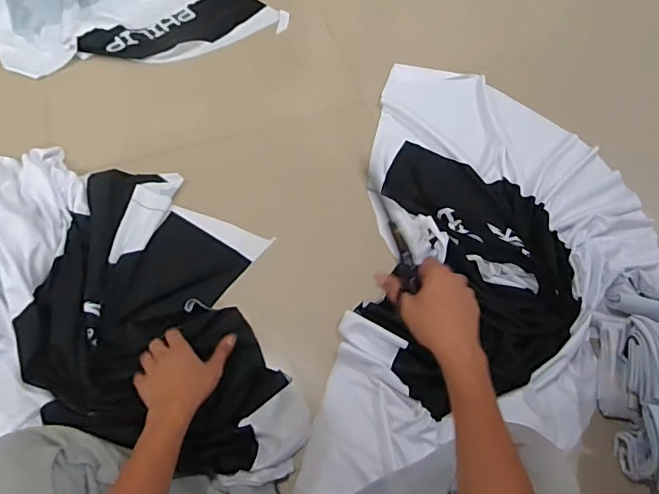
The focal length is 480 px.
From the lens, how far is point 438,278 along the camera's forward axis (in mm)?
519

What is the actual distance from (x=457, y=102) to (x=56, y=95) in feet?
2.623

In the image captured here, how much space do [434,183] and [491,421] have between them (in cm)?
48.5

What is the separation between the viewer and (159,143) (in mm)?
946

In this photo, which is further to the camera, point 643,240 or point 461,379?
point 643,240

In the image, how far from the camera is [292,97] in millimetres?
975

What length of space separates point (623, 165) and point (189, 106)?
1282mm

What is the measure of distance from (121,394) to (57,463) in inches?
5.61

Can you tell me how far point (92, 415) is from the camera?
70.7cm

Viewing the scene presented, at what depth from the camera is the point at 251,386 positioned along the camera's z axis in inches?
29.12

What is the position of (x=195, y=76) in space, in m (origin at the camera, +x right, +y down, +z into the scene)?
(-0.276, -0.359, 1.000)

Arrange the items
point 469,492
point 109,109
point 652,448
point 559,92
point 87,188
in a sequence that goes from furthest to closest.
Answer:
point 559,92, point 109,109, point 87,188, point 652,448, point 469,492

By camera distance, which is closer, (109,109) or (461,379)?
(461,379)

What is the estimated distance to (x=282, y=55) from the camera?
40.56 inches

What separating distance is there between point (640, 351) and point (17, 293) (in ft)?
2.943

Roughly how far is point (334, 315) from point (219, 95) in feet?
1.724

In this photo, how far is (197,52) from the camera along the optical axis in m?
1.025

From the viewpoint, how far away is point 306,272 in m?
0.805

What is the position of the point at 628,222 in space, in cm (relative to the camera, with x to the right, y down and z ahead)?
(53.8, -4.4, 80.2)

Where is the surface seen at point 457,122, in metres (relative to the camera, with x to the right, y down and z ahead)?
(0.258, -0.251, 0.915)

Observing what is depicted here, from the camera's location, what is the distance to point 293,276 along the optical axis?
0.806 meters

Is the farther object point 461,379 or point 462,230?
point 462,230

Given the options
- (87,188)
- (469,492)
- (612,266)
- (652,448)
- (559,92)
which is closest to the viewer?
(469,492)
